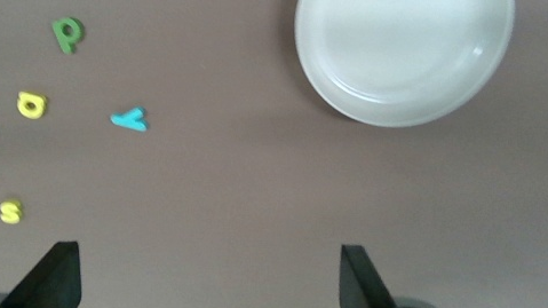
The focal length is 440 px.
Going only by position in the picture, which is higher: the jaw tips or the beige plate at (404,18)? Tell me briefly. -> The beige plate at (404,18) is higher in the picture.
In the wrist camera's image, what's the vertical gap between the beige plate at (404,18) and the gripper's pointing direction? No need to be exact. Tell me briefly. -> Approximately 100mm up.
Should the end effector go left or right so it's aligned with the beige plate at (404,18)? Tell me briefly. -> It's right for the beige plate at (404,18).
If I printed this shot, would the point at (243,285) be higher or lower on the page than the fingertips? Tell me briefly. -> The point at (243,285) is lower in the shot.
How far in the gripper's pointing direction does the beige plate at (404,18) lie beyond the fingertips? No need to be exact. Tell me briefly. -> 269mm.
